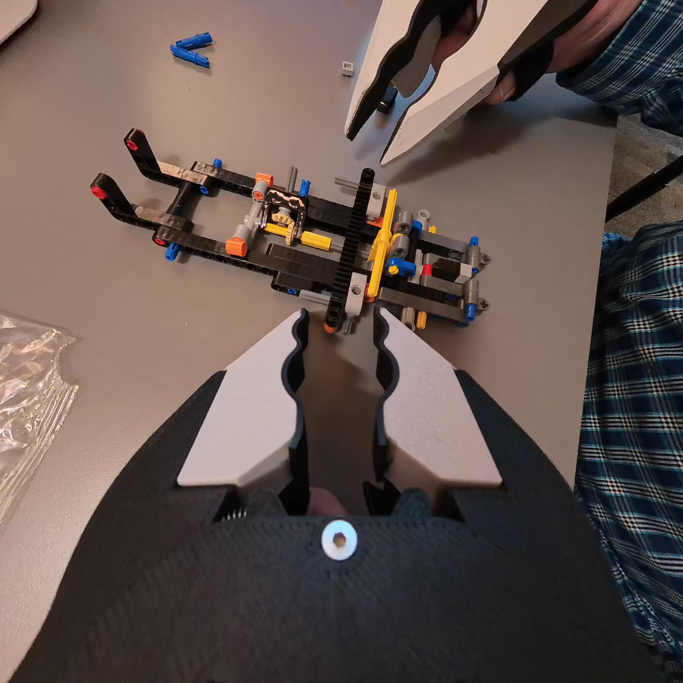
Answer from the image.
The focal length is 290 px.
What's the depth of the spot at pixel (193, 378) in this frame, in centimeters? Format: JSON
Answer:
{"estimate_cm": 14}
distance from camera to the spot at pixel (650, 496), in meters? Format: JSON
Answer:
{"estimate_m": 0.17}
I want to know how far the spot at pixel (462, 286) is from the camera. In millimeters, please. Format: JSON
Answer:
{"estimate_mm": 166}
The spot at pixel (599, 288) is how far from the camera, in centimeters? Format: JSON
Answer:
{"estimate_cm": 23}
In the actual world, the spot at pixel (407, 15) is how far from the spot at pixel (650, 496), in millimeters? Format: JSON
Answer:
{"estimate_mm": 298}
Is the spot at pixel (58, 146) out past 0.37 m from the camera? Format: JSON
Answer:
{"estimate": false}
